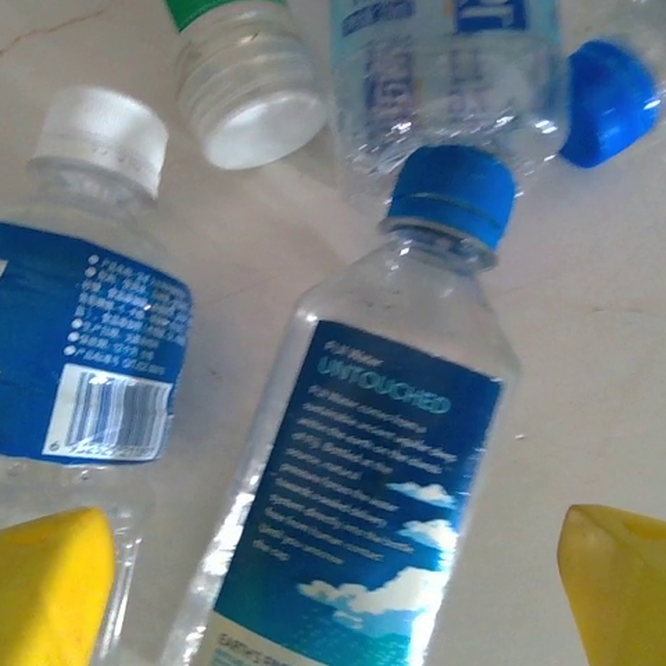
Q: Does moving the white-capped bottle at x=21, y=348 to the image centre require increasing its x-coordinate?
A: Yes
Q: If grasping right here misses the white-capped bottle at x=21, y=348, was the gripper too far to the right or left in the camera view?
A: Right
Q: Zoomed in at the top of this image and scrolling down, which of the white-capped bottle at x=21, y=348 or the blue-capped bottle at x=366, y=459 comes into view first?
A: The white-capped bottle
